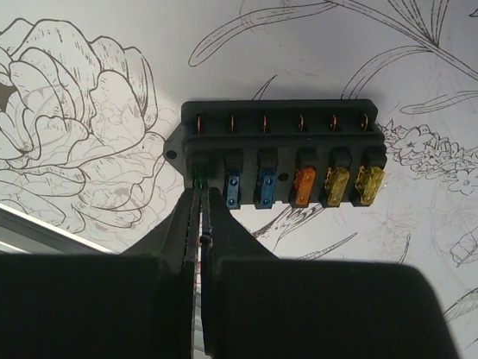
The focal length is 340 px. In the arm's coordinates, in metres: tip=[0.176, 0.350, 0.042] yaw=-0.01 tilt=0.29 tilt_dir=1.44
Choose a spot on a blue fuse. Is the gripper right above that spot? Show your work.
Blue fuse: at (233, 178)
Spot straight below the gripper: (191, 179)
Error right in the image ≈ 0.018 m
Error up in the image ≈ 0.007 m
Image right, in the arm's axes = (cos(yaw), sin(yaw)) = (cos(-0.01), sin(-0.01)) = (1.000, -0.010)
Image up, in the arm's axes = (-sin(yaw), cos(yaw)) = (0.010, 1.000)
Move = error right × image right + error up × image up = 0.018 × (1.000, -0.010) + 0.007 × (0.010, 1.000) = (0.018, 0.007) m
Goal = tip + move = (0.176, 0.350) + (0.018, 0.007) = (0.194, 0.357) m
Length of the move = √(0.018² + 0.007²) = 0.019 m
Lined up (within 0.02 m)? 0.019 < 0.02, so yes
